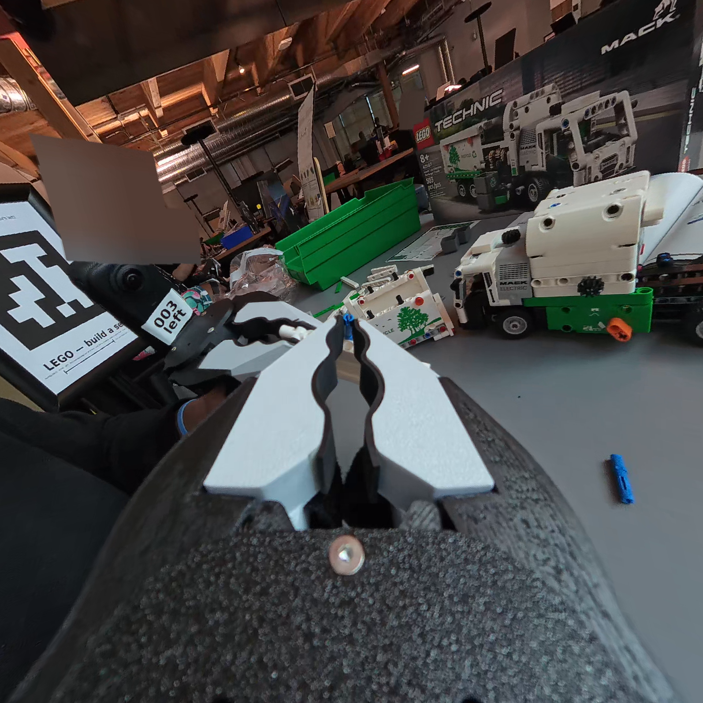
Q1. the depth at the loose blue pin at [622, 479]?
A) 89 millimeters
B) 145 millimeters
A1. B

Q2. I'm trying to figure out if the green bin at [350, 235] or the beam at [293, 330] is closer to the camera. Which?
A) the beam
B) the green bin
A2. A

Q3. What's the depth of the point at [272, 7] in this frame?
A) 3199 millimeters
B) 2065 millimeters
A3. A

